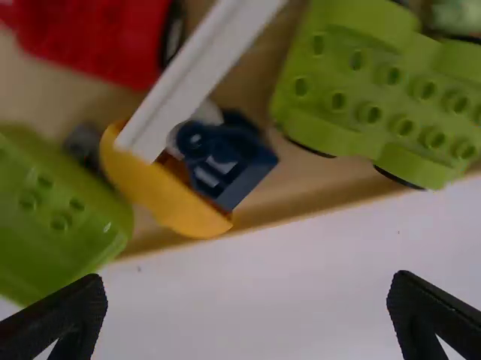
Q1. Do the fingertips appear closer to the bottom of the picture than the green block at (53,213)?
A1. yes

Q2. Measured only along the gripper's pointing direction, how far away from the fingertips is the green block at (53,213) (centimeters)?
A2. 2.7

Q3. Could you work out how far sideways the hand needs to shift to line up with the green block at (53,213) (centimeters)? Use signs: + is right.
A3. -7.6

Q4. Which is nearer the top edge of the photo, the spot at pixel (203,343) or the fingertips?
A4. the fingertips

